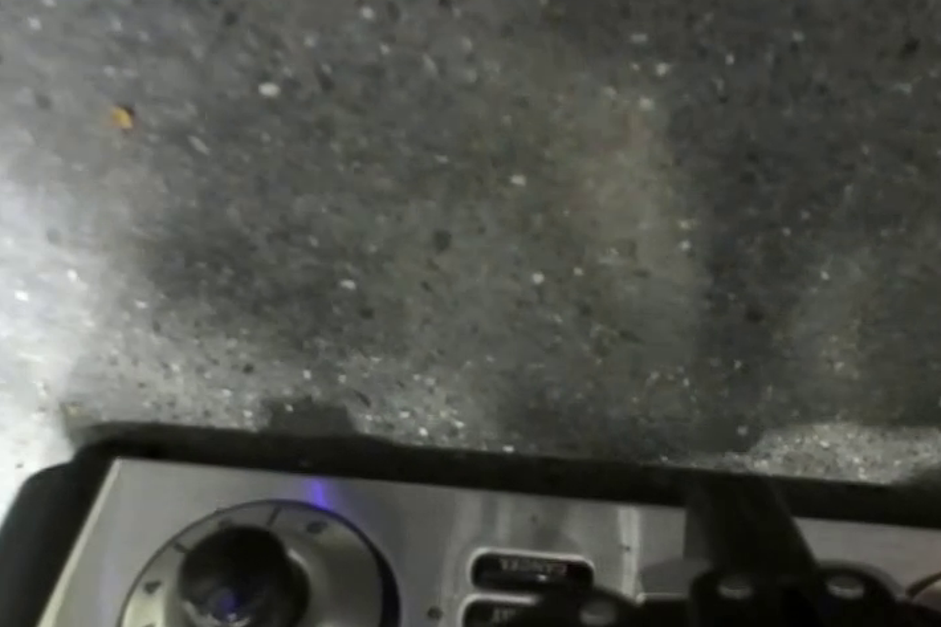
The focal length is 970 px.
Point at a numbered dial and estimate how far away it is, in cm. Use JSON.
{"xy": [255, 621], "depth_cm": 17.3}
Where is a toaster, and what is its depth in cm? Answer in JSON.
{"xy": [440, 530], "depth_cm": 20.0}
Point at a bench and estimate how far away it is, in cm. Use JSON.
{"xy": [520, 223], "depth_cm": 16.2}
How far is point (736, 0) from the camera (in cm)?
12.8
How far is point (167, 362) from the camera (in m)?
0.20
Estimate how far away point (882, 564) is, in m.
0.20
